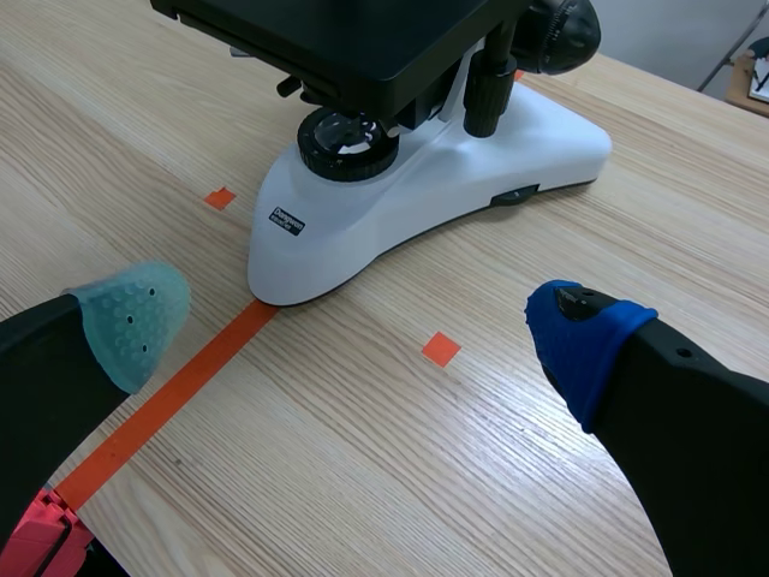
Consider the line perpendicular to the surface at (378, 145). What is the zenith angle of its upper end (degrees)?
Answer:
roughly 20 degrees
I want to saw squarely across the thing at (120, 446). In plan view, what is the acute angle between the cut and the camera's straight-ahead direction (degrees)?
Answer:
roughly 53 degrees
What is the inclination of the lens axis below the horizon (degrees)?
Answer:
roughly 58 degrees
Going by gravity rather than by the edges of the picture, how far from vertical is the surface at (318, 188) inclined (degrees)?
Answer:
roughly 58 degrees
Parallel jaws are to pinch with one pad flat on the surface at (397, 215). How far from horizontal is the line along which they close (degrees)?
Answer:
roughly 5 degrees
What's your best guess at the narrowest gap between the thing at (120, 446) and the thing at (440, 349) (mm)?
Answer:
roughly 104mm
